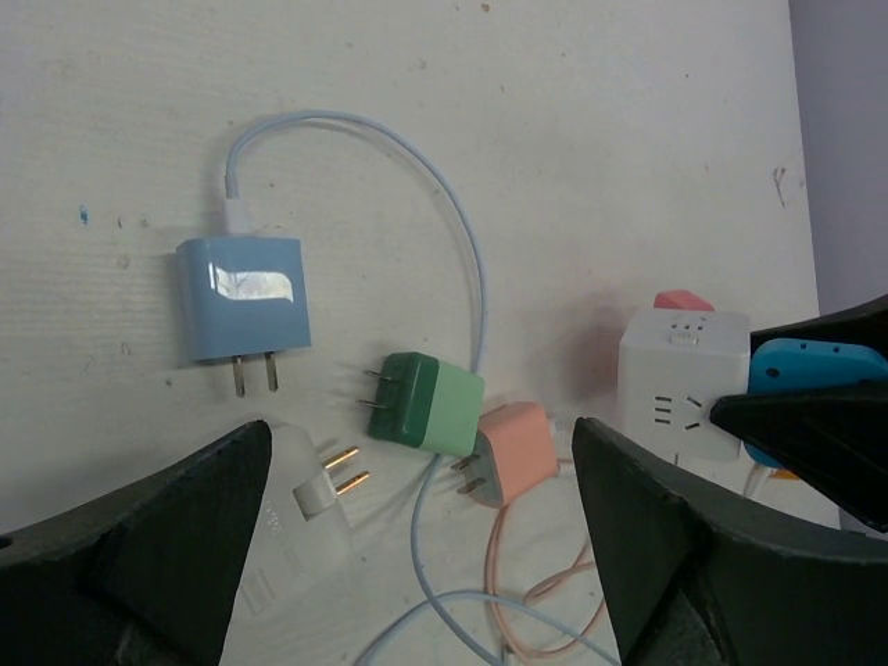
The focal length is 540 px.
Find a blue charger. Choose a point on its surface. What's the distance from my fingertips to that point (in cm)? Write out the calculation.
Where the fingertips would meet: pixel (422, 426), depth ~ 14.8 cm
Blue charger: pixel (242, 283), depth ~ 18.9 cm
Ahead = object depth - fingertip depth = 18.9 - 14.8 = 4.1 cm
Right of the fingertips ~ -6.6 cm
Down from the fingertips ~ -4.3 cm
Straight-line distance = sqrt(ahead**2 + right**2 + down**2) = sqrt(4.1**2 + (-6.6)**2 + (-4.3)**2) = 8.9 cm
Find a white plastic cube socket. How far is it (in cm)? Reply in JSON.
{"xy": [683, 357], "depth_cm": 25.6}
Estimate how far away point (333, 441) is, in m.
0.236
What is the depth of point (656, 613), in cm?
9.3
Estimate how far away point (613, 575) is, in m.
0.114
